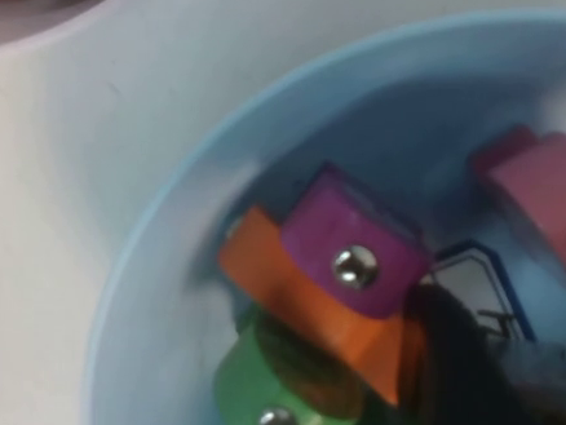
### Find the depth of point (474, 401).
8.3 cm

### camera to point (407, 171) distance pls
14.8 cm

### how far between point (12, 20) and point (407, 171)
7.5 cm

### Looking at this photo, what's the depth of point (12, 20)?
12.6 cm

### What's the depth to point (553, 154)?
12.0 cm

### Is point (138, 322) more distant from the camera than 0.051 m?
yep

